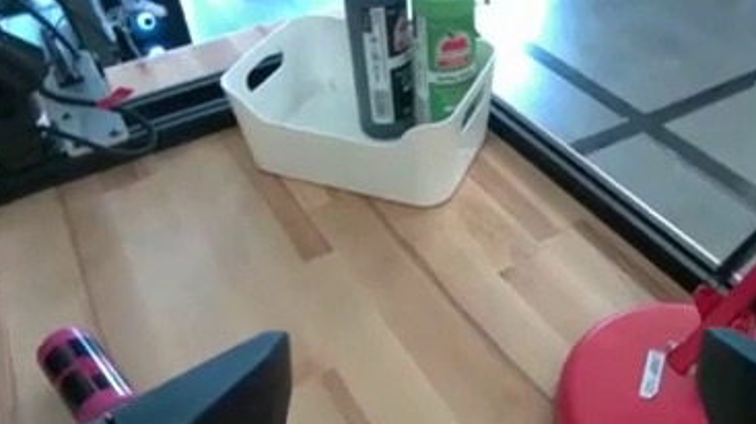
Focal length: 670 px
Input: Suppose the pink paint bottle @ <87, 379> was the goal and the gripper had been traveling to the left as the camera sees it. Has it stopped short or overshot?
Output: Stopped short.
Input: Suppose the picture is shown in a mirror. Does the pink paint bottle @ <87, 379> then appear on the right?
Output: Yes.
